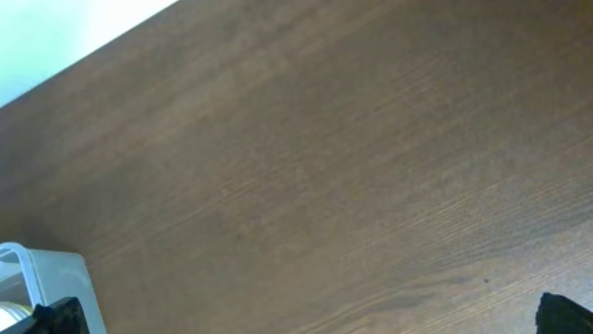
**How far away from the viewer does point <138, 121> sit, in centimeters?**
51.3 cm

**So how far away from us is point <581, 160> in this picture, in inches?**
15.9 in

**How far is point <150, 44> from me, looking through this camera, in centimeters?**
52.8 cm

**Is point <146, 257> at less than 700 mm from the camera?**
yes

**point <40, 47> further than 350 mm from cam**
yes

